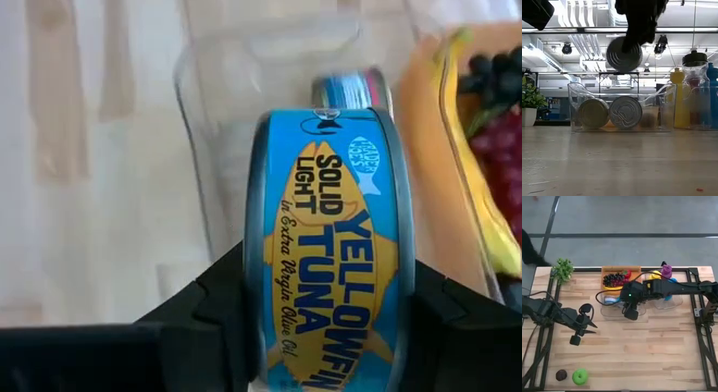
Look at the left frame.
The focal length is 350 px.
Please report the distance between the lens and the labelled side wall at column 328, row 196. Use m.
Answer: 0.071 m
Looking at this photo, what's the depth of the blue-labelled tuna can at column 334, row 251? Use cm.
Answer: 6.8 cm
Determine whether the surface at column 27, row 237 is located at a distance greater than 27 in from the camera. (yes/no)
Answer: no
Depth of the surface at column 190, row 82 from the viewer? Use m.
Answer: 0.318 m
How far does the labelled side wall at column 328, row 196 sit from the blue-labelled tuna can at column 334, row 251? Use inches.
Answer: 0.4 in
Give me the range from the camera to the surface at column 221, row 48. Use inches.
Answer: 12.8 in
